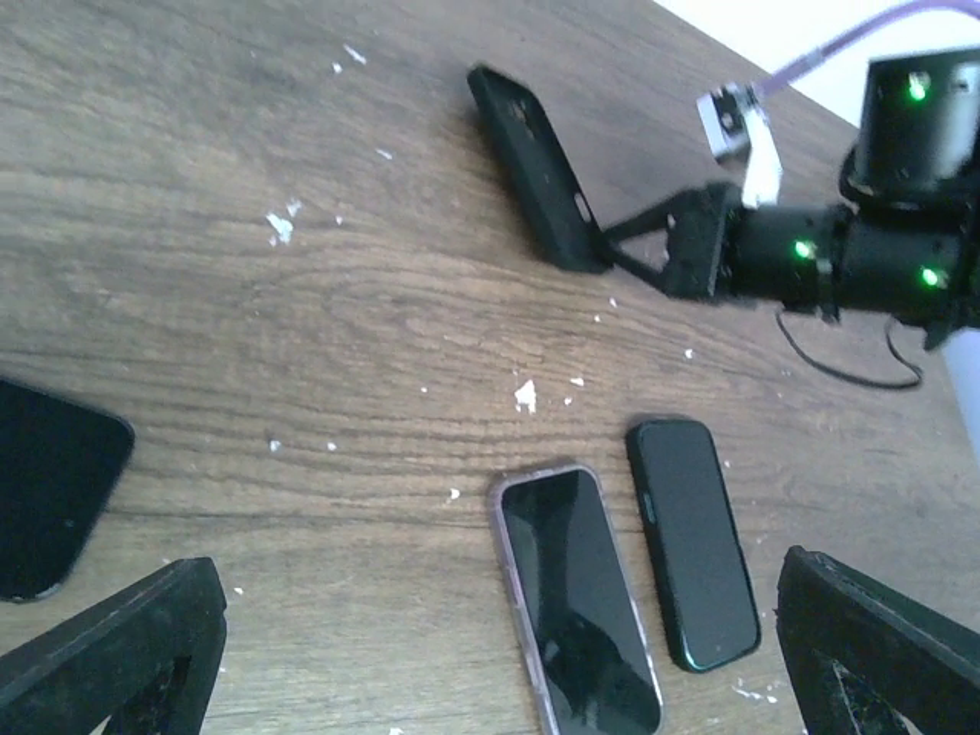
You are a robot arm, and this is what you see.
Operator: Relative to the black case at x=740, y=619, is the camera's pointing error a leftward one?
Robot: Yes.
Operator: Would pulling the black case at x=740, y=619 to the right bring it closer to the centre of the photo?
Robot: No.
